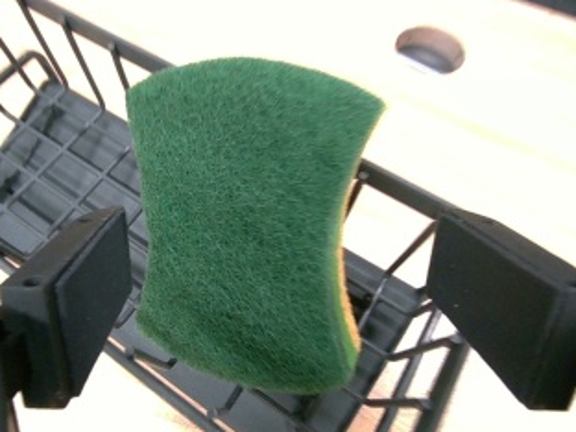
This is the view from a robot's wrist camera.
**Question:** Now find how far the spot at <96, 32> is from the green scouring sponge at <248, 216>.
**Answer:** 10.8 cm

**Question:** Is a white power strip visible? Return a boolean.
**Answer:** False

